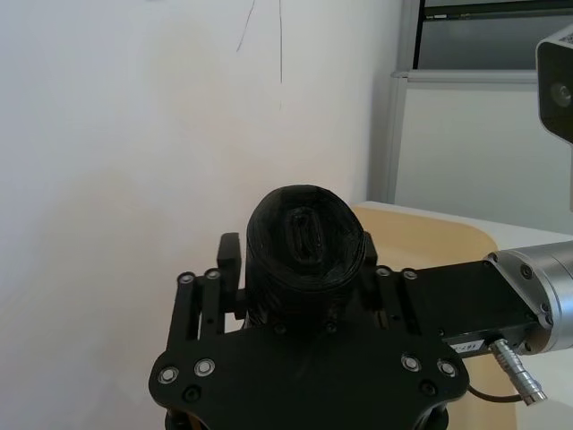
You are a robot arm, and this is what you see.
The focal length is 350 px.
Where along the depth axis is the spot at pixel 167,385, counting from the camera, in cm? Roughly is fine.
11 cm.

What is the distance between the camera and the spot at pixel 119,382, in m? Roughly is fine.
0.29 m.

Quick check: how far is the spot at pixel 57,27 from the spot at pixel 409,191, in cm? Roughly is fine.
85 cm.

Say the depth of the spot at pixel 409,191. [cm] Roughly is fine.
92 cm.

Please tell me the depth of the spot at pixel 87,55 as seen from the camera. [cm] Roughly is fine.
22 cm.

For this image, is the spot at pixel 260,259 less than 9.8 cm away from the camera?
No.

